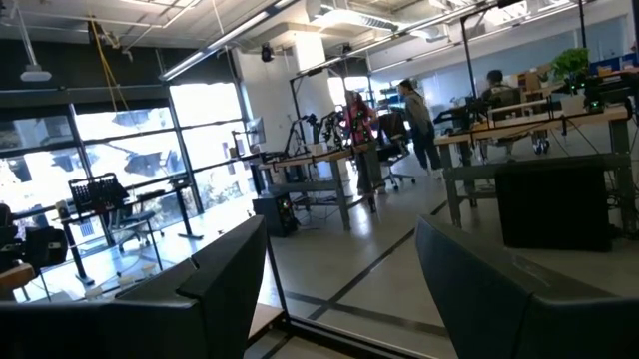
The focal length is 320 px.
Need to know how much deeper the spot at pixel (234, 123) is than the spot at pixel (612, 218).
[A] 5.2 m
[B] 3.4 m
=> B
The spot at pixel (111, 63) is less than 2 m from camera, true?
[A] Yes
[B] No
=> B
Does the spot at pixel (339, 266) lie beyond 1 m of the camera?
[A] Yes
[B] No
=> A
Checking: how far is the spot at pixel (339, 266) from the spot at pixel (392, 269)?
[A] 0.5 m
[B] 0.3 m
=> A
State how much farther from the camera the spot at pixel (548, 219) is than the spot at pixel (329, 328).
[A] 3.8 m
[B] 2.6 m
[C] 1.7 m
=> C
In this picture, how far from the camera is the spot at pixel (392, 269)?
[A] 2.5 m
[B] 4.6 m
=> A
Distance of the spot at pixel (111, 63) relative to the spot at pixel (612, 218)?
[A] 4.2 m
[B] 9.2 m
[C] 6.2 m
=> C
